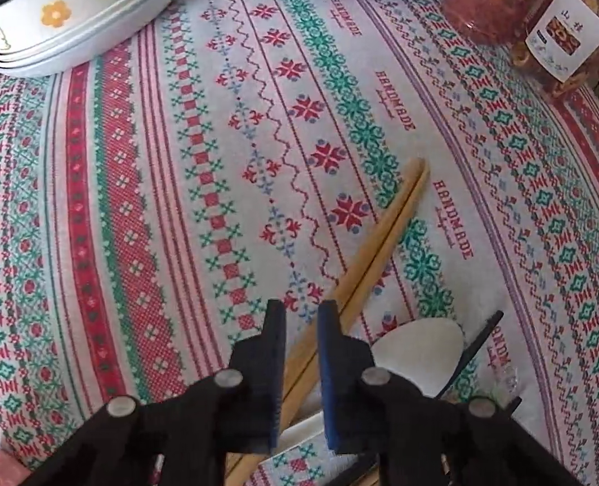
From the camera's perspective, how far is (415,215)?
153 millimetres

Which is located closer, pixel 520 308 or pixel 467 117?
pixel 520 308

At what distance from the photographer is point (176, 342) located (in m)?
0.133

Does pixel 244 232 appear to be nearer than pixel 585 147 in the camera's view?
Yes

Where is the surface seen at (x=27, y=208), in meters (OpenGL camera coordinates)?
(-0.145, 0.016, -0.142)

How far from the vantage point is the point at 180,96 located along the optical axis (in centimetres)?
16.2

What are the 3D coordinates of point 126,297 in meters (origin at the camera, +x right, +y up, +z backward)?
(-0.075, -0.024, -0.137)

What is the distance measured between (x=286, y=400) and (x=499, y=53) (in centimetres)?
25.1

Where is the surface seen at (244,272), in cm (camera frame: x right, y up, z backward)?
(-2.3, -1.2, -14.2)

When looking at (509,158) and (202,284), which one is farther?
(509,158)

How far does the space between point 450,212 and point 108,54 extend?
21.9 cm

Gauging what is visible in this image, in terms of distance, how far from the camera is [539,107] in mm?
176

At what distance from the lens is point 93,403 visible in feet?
0.403

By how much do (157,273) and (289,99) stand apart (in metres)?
0.105

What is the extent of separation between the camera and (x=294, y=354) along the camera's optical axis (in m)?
0.132

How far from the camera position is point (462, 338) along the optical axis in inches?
5.37

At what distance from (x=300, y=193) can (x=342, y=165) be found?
0.024 m

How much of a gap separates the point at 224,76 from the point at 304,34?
0.056 meters

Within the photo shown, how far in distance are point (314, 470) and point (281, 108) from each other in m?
0.168

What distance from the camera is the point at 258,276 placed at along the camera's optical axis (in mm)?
142

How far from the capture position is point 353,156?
158 millimetres
